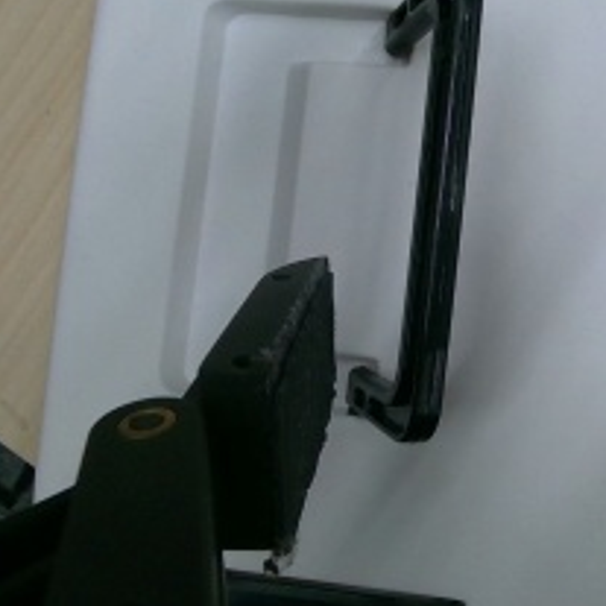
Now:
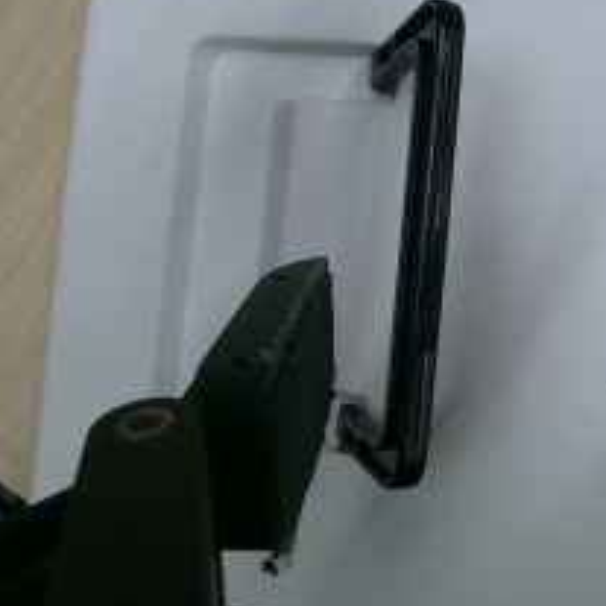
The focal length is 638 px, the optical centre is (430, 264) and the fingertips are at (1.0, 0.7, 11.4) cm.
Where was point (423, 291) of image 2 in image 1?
[436, 273]
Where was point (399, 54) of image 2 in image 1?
[416, 13]
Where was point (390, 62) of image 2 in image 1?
[406, 24]
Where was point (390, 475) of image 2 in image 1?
[403, 431]
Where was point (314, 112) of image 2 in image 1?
[328, 76]
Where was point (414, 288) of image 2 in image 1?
[427, 269]
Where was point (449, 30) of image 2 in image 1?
out of view
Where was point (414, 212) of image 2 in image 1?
[429, 187]
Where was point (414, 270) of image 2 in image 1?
[427, 249]
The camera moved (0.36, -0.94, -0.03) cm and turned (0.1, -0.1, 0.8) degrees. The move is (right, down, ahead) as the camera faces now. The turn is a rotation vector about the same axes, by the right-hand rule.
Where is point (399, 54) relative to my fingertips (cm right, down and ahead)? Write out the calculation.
Match in image 1: (416, 13)
Lens distortion: small
Without the rotation = (416, 13) rotated by (-0.1, 0.1, -0.8) degrees = (414, 15)
Shift in y = 15 - 54 = -39 px
Pixels from centre = 15 - 264 = -249 px
Depth = (focal length × move down - pixels from centre × move ahead) / shift = (638 × (-0.94) - (-249) × (-0.03)) / (-39) = (-599.72 - 7.47) / (-39) = -607.19 / (-39) = 15.6 cm
Right of the camera = (x - centre x) × depth / focal length = (399 - 430) × 15.6 / 638 = -0.8 cm
Down from the camera = (y - centre y) × depth / focal length = (54 - 264) × 15.6 / 638 = -5.1 cm
From the fingertips = (right, down, depth) - fingertips = (-0.8, -5.1, 15.6) - (1.0, 0.7, 11.4) = (-1.8, -5.8, 4.2) cm
Would closing now pinch that exact spot? no
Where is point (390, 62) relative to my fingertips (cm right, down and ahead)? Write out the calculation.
Match in image 1: (406, 24)
Lens distortion: small
Without the rotation = (406, 24) rotated by (-0.1, 0.1, -0.8) degrees = (404, 26)
Shift in y = 26 - 62 = -36 px
Pixels from centre = 26 - 264 = -238 px
Depth = (focal length × move down - pixels from centre × move ahead) / shift = (638 × (-0.94) - (-238) × (-0.03)) / (-36) = (-599.72 - 7.14) / (-36) = -606.86 / (-36) = 16.9 cm
Right of the camera = (x - centre x) × depth / focal length = (390 - 430) × 16.9 / 638 = -1.1 cm
Down from the camera = (y - centre y) × depth / focal length = (62 - 264) × 16.9 / 638 = -5.4 cm
From the fingertips = (right, down, depth) - fingertips = (-1.1, -5.4, 16.9) - (1.0, 0.7, 11.4) = (-2.1, -6.1, 5.5) cm
Would closing now pinch that exact spot? no
